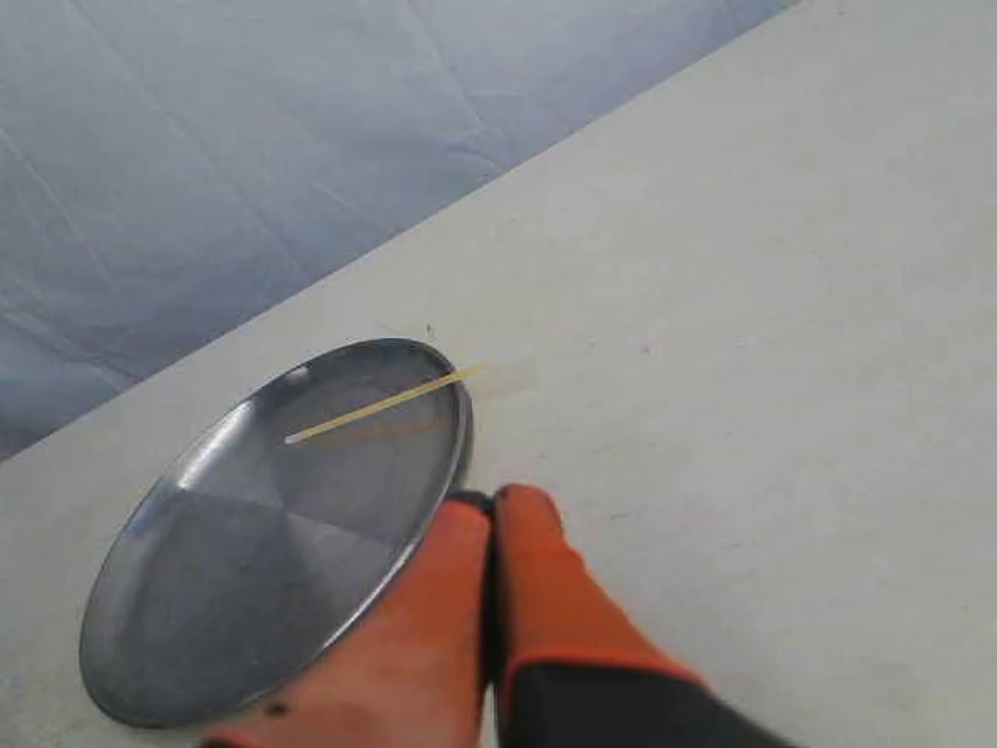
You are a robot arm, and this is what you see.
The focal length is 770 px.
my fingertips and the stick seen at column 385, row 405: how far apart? ~37.5 cm.
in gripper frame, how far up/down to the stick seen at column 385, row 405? Down by 13.7 cm.
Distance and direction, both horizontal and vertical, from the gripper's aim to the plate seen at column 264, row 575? Left by 12.4 cm / down by 19.7 cm.
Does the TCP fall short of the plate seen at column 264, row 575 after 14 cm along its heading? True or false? True.
